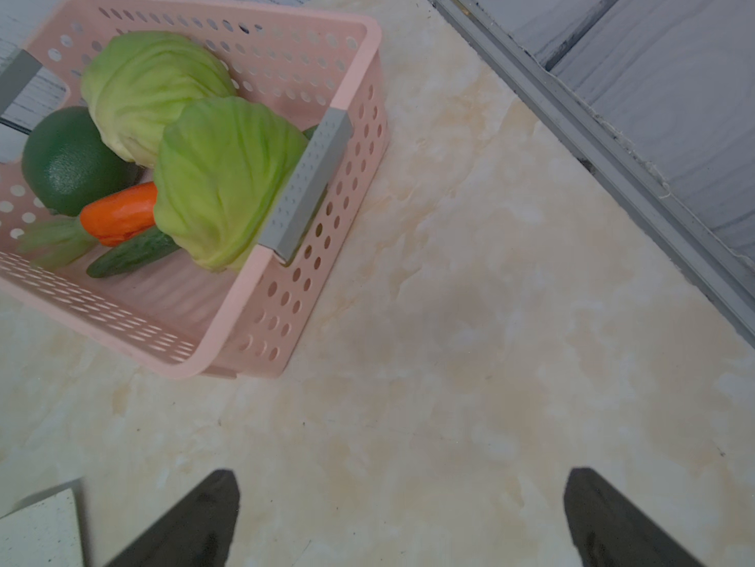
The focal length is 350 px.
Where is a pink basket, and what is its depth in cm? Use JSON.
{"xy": [191, 321], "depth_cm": 24.3}
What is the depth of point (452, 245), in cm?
23.3
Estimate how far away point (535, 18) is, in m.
0.31
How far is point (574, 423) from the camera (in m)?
0.18
